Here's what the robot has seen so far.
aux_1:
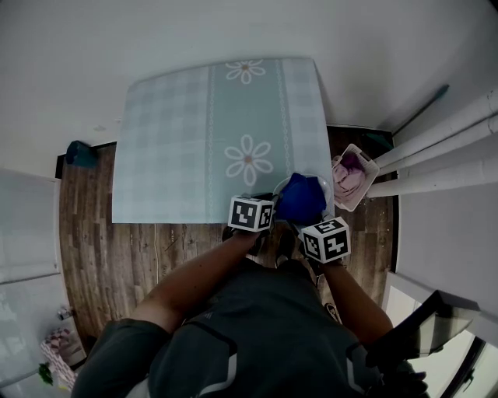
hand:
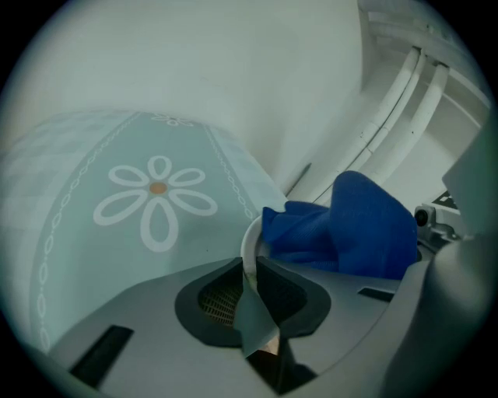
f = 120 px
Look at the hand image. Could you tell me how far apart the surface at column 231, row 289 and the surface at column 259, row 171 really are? 28.8cm
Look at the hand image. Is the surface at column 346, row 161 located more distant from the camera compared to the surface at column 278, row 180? No
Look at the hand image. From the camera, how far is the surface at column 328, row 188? 61.9cm
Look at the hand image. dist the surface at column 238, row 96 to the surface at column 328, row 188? 66.5cm
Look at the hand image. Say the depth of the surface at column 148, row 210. 10.7cm
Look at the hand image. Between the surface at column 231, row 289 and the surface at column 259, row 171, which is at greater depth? The surface at column 259, row 171
